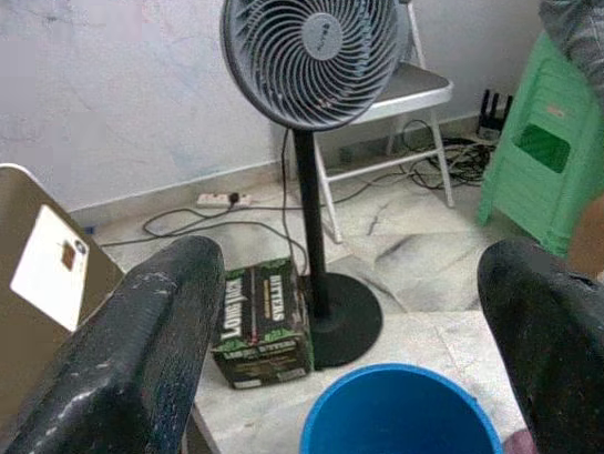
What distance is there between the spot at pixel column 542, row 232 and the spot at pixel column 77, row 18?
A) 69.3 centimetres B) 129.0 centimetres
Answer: B) 129.0 centimetres
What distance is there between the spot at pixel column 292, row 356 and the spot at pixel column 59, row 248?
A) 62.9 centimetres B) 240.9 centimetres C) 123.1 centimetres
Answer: A) 62.9 centimetres
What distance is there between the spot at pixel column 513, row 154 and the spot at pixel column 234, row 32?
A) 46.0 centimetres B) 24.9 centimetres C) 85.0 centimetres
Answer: C) 85.0 centimetres
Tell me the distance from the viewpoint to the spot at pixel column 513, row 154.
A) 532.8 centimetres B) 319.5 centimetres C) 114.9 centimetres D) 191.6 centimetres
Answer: C) 114.9 centimetres
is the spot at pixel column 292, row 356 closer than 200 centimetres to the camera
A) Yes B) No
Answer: A) Yes
